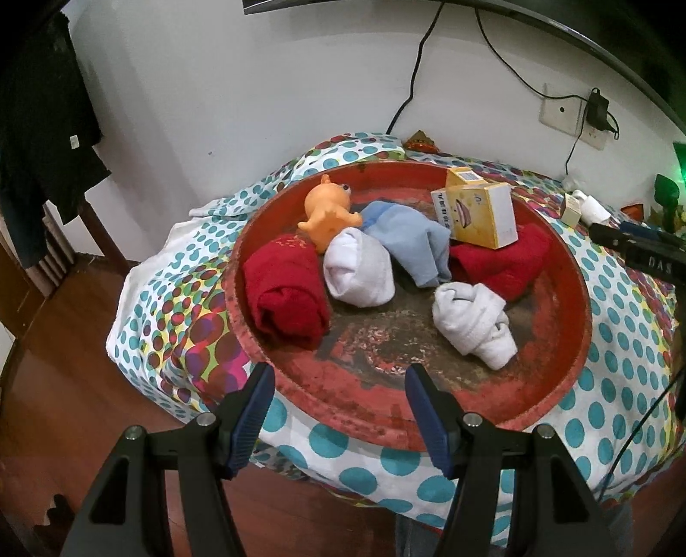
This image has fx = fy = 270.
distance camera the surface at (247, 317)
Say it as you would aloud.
One hundred sixty-eight millimetres
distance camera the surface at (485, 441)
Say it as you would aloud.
Fifty-eight millimetres
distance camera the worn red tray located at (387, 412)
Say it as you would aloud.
One hundred fifty-one millimetres
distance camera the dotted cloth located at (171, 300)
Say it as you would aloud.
Three hundred sixty-one millimetres
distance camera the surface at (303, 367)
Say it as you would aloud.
One hundred seventy-six millimetres
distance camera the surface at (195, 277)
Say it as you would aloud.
Three hundred eighty-four millimetres
